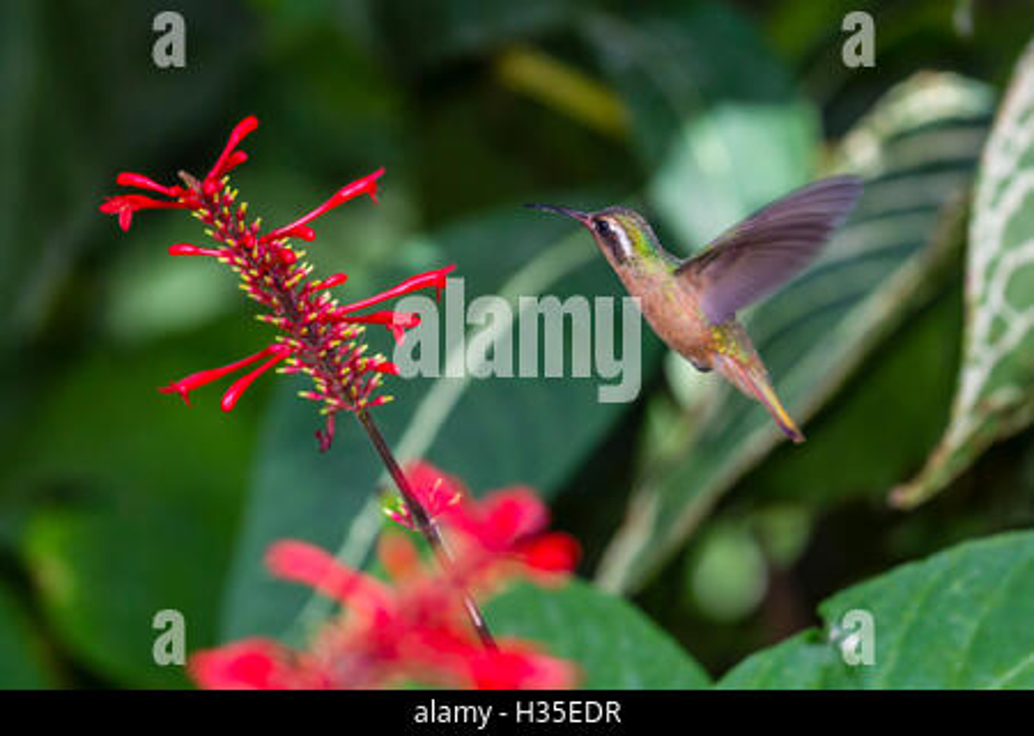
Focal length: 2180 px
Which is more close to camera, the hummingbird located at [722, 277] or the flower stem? flower stem
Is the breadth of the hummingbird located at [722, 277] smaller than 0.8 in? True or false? False.
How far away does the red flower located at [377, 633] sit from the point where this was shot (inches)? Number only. 18.1
